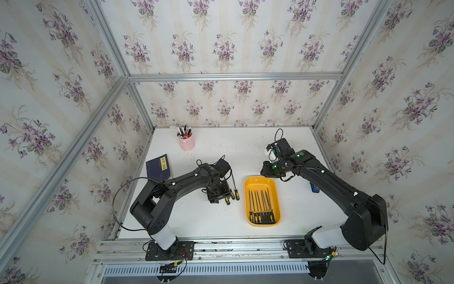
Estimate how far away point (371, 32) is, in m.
0.785
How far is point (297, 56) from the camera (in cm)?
91.5
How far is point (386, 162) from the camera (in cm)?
74.8
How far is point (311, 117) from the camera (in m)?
1.224
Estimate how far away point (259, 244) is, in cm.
76.8
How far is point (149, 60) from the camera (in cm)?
90.9
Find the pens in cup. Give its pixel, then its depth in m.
(183, 133), 1.061 m
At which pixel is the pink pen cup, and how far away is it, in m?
(188, 144), 1.038 m
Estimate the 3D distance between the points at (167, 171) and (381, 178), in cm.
104.9
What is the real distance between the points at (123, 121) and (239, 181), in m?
0.725
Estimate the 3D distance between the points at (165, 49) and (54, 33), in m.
0.410
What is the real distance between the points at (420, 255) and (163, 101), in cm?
137.8
